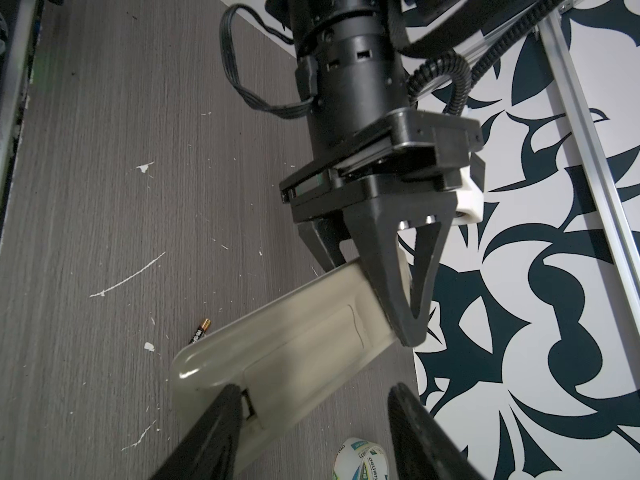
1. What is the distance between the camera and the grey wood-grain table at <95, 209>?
about 28cm
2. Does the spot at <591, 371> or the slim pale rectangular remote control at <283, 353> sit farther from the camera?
the spot at <591, 371>
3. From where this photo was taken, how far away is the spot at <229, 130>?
about 42cm
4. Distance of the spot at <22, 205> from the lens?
about 24cm
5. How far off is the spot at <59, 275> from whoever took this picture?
about 25cm
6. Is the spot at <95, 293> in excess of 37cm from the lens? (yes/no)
no
